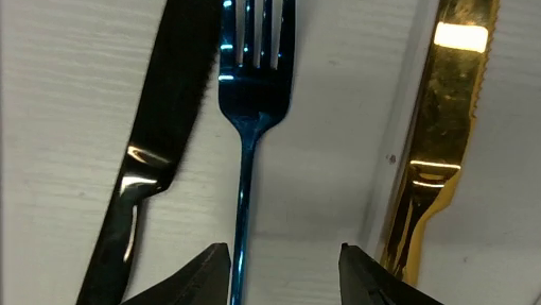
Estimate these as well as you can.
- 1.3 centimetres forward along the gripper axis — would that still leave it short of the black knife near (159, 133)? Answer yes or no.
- yes
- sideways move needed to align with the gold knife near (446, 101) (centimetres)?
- 5.3 centimetres right
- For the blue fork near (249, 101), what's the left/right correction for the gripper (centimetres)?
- 1.1 centimetres left
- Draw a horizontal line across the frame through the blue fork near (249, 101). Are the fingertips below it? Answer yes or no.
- yes
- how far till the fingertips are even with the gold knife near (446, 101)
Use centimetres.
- around 3.0 centimetres
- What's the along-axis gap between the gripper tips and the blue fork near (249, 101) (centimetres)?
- around 3.0 centimetres
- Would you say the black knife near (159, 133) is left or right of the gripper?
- left
